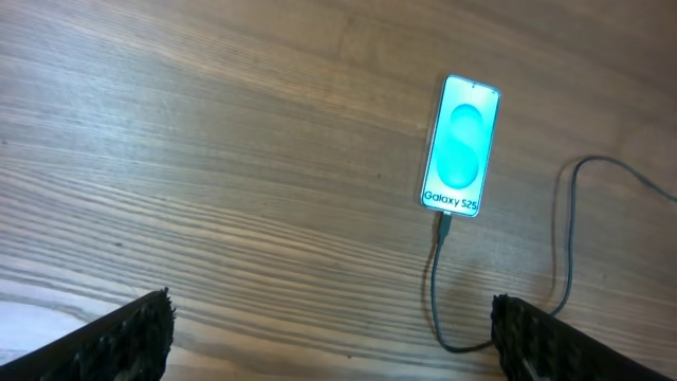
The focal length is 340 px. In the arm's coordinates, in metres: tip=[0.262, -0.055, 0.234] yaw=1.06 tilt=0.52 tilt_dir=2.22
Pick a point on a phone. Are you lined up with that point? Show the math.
Phone: at (461, 137)
Going straight down, the gripper lands at: (281, 229)
Error right in the image ≈ 0.194 m
Error up in the image ≈ 0.100 m
Image right, in the arm's axes = (cos(yaw), sin(yaw)) = (cos(1.06), sin(1.06)) = (0.489, 0.872)
Image up, in the arm's axes = (-sin(yaw), cos(yaw)) = (-0.872, 0.489)
Move = error right × image right + error up × image up = 0.194 × (0.489, 0.872) + 0.100 × (-0.872, 0.489) = (0.008, 0.218) m
Target = tip + move = (0.262, -0.055) + (0.008, 0.218) = (0.270, 0.163) m
Length of the move = √(0.008² + 0.218²) = 0.218 m
Lined up (within 0.02 m)? 0.218 ≥ 0.02, so no
